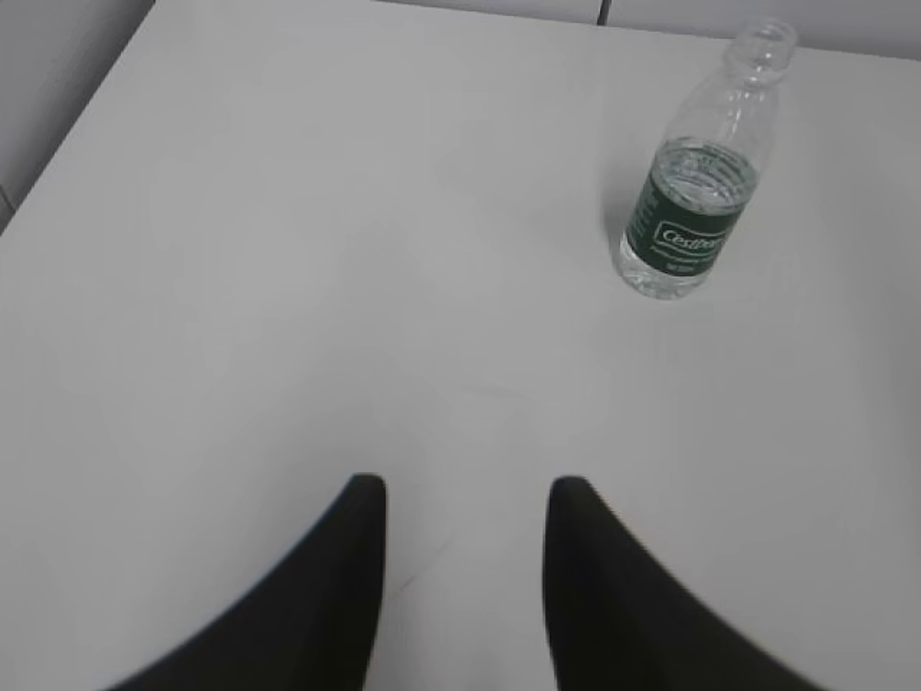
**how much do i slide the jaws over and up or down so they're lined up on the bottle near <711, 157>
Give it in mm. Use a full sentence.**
To center the bottle near <711, 157> on the tool axis, the gripper moves 131 mm right and 18 mm up.

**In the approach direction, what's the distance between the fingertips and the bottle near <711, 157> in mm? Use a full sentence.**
Depth-wise, along the approach, the bottle near <711, 157> lies in front of the fingers by 289 mm.

